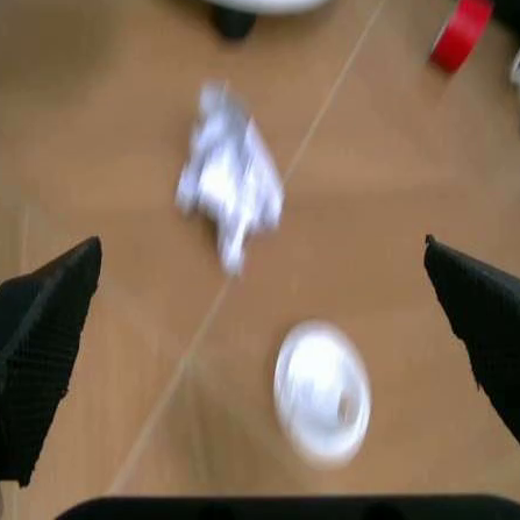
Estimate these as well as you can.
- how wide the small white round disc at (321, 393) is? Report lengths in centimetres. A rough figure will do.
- 10 centimetres
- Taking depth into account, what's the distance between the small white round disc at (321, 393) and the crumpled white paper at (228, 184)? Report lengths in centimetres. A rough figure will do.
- 18 centimetres
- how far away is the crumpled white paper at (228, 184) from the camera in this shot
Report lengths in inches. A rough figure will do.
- 15 inches
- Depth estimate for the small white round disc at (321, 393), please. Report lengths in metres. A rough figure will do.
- 0.37 metres
